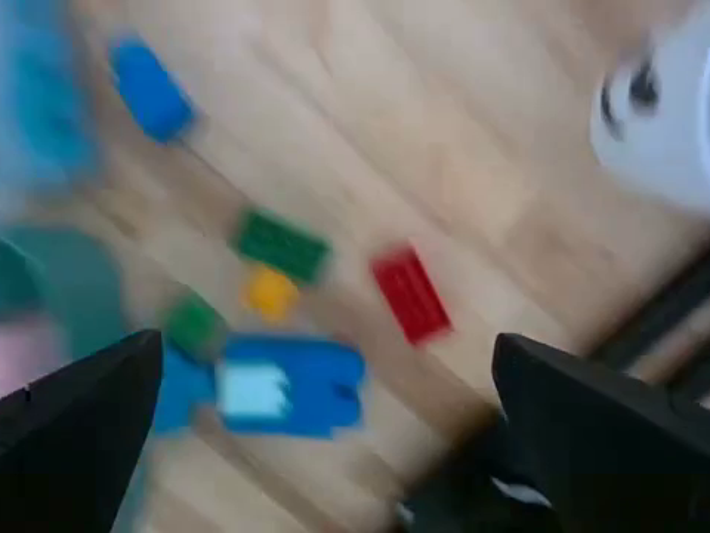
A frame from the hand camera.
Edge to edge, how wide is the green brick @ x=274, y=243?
Best guess: 30 mm.
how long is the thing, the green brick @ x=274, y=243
Roughly 59 mm.
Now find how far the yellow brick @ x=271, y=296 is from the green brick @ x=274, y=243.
38 mm or so.
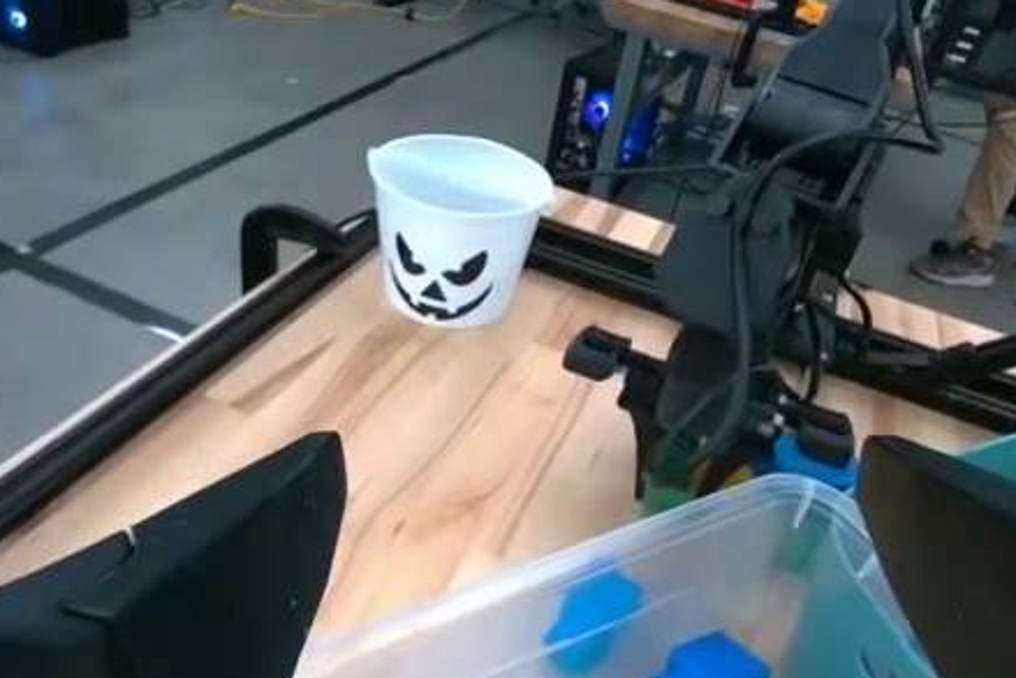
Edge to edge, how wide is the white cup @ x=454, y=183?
Best guess: 121 mm.
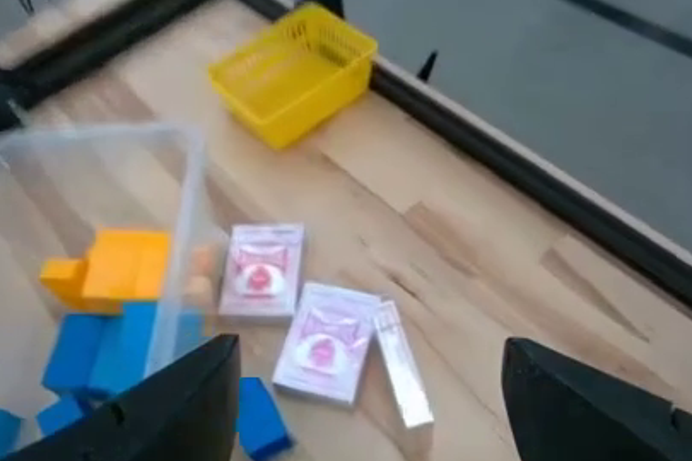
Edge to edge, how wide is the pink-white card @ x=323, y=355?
Best guess: 65 mm.
